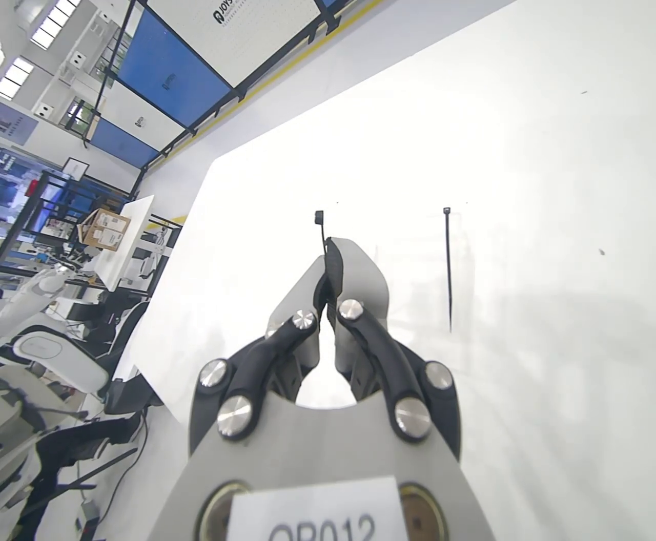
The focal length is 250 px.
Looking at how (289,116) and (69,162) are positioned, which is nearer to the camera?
(289,116)

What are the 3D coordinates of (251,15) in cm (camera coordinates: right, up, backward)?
(-68.5, 203.7, -190.1)

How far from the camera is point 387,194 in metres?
0.268

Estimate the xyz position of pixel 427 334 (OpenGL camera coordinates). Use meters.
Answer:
(0.080, -0.063, -0.194)

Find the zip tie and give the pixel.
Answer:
(320, 221)

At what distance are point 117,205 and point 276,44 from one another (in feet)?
12.563

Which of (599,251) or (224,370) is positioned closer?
(224,370)

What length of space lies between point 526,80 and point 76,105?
19.229ft

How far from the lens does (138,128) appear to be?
11.279 feet

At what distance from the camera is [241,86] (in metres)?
2.533

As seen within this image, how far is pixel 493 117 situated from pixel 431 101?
8.0cm

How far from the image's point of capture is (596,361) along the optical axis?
136 millimetres

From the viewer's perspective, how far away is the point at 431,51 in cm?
30.0

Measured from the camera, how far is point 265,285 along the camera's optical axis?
1.132 ft

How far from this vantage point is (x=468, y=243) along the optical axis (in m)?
0.200

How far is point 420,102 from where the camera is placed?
0.283 m

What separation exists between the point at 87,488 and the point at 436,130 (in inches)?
139.11

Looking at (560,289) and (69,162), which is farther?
(69,162)
